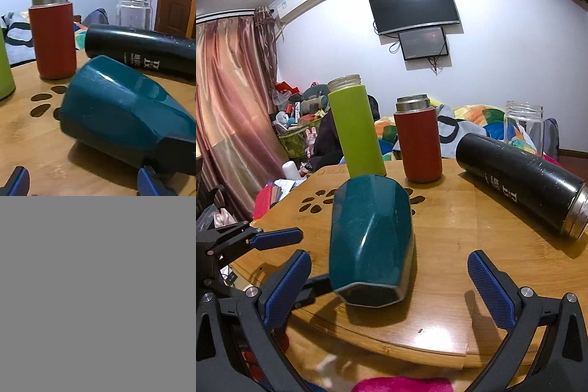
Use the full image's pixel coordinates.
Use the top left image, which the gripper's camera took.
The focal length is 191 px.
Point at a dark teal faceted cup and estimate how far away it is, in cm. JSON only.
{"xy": [124, 118], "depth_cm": 11.5}
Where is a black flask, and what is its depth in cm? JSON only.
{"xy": [149, 50], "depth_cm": 26.0}
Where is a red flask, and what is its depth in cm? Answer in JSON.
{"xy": [55, 34], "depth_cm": 23.1}
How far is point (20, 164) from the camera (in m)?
0.158
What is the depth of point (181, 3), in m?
1.756
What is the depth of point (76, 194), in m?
0.135
